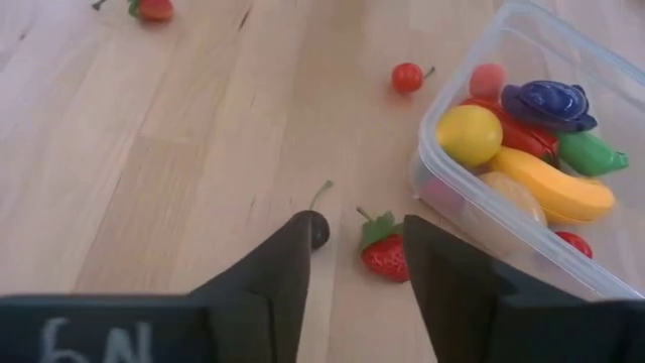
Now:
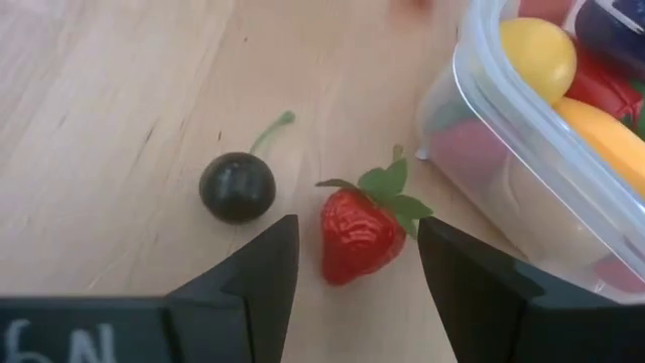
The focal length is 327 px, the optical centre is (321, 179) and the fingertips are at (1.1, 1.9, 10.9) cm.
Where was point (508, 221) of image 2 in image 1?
[476, 231]
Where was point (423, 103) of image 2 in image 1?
[410, 166]
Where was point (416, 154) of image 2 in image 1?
[412, 196]
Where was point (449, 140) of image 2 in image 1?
[429, 187]
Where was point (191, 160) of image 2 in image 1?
[277, 217]
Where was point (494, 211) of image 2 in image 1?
[466, 226]
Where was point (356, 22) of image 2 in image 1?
[362, 113]
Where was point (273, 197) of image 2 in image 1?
[329, 233]
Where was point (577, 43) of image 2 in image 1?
[504, 114]
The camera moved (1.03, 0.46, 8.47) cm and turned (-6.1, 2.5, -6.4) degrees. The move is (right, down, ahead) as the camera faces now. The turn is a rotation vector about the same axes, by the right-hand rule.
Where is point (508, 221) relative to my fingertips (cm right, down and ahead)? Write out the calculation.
Same point in image 1: (476, 231)
Lens distortion: small
With the camera's turn undone = (476, 231) rotated by (6.1, -2.5, 6.4) degrees = (452, 211)
Parallax in x = 452 - 508 = -56 px
Pixels from centre = 452 - 321 = 131 px
Depth = (focal length · move right - pixels from centre · move ahead) / parallax = (327 · 1.03 - 131 · 8.47) / (-56) = (336.81 - 1109.57) / (-56) = -772.76 / (-56) = 13.8 cm
Right of the camera = (x - centre x) · depth / focal length = (508 - 321) · 13.8 / 327 = 7.9 cm
Down from the camera = (y - centre y) · depth / focal length = (221 - 179) · 13.8 / 327 = 1.8 cm
Offset = (right, down, depth) - fingertips = (7.9, 1.8, 13.8) - (1.1, 1.9, 10.9) = (6.8, -0.1, 2.9) cm
Between the fingers? no
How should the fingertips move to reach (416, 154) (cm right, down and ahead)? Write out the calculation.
Same point in image 1: (412, 196)
Lens distortion: small
With the camera's turn undone = (412, 196) rotated by (6.1, -2.5, 6.4) degrees = (396, 170)
Parallax in x = 396 - 416 = -20 px
Pixels from centre = 396 - 321 = 75 px
Depth = (focal length · move right - pixels from centre · move ahead) / parallax = (327 · 1.03 - 75 · 8.47) / (-20) = (336.81 - 635.25) / (-20) = -298.44 / (-20) = 14.9 cm
Right of the camera = (x - centre x) · depth / focal length = (416 - 321) · 14.9 / 327 = 4.3 cm
Down from the camera = (y - centre y) · depth / focal length = (154 - 179) · 14.9 / 327 = -1.1 cm
Offset = (right, down, depth) - fingertips = (4.3, -1.1, 14.9) - (1.1, 1.9, 10.9) = (3.2, -3.0, 4.0) cm
Between the fingers? no
